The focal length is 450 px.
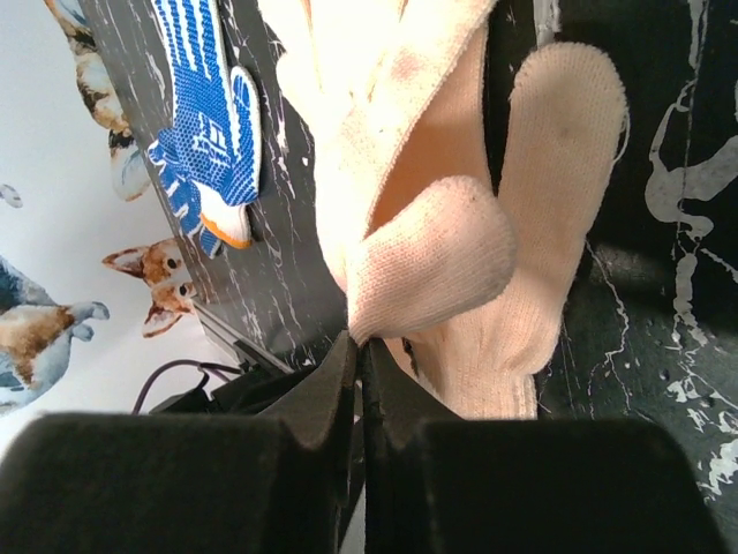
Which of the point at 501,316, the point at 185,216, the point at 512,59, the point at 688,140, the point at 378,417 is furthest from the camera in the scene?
the point at 185,216

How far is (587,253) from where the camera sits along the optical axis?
0.136 m

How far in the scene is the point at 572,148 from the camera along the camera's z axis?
0.118 meters

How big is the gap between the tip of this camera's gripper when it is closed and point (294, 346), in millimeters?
273

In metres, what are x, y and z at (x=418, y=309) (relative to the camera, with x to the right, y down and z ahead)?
(0.013, 0.008, 0.126)

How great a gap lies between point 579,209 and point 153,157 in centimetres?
51.9

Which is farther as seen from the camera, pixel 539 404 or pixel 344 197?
pixel 539 404

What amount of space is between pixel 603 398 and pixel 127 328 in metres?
0.720

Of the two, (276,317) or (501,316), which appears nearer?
(501,316)

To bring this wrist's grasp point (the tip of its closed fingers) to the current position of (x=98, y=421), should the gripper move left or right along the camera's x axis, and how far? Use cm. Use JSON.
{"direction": "left", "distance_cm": 1.7}

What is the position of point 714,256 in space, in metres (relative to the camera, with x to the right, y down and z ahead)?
(0.084, -0.006, 0.109)

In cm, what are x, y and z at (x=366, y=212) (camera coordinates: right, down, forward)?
(-0.1, -2.1, 13.8)

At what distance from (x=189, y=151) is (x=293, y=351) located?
194mm

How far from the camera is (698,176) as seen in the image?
0.105 meters

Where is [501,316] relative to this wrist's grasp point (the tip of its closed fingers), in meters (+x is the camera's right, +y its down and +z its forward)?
(0.048, -0.008, 0.007)

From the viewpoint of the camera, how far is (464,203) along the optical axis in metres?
0.111

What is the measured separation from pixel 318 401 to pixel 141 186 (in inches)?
27.91

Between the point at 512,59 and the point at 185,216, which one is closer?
the point at 512,59

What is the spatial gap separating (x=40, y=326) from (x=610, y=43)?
75.7 centimetres

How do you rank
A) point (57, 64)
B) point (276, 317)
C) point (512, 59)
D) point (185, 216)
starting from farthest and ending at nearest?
point (57, 64), point (185, 216), point (276, 317), point (512, 59)

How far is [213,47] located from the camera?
27.7 cm

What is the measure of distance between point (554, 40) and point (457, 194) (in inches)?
1.98

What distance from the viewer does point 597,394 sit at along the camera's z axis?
0.506 ft

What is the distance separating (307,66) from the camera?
175mm

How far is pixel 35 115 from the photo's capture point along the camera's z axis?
59.9 cm

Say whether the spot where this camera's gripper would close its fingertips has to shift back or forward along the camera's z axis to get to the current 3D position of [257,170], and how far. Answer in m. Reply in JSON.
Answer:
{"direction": "forward", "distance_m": 0.152}

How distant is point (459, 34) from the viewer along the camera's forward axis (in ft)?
0.399
